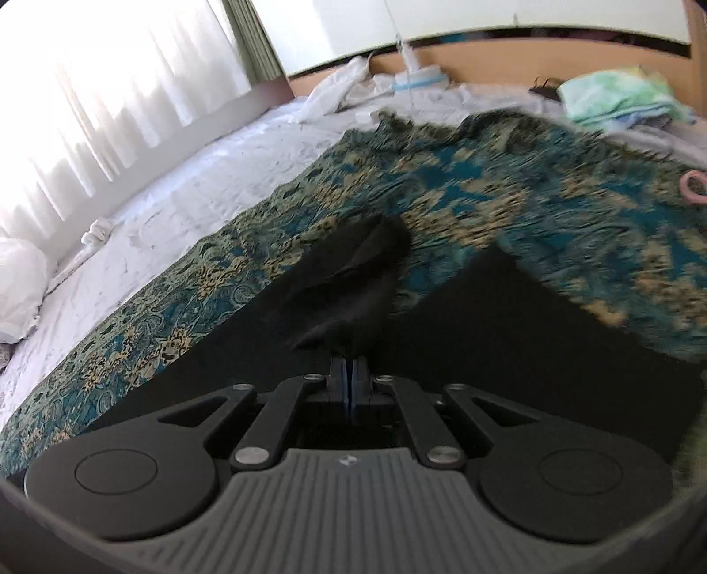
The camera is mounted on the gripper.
Query: blanket visible? Write 1 for yes and 0 for no.
Result: 1
Query: In terms of distance from the camera, does the spot at pixel x=422, y=200 exceed the spot at pixel x=179, y=202? Write 1 for yes and 0 for no.
Result: 0
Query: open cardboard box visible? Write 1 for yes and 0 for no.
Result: 0
Query: Is the spot at pixel x=527, y=331 less than 15 inches from the camera? Write 1 for yes and 0 for no.
Result: 1
Query: Where in the image do you see a wooden headboard, and how far from the camera (in inches)?
Result: x=508, y=62, 21.6 inches
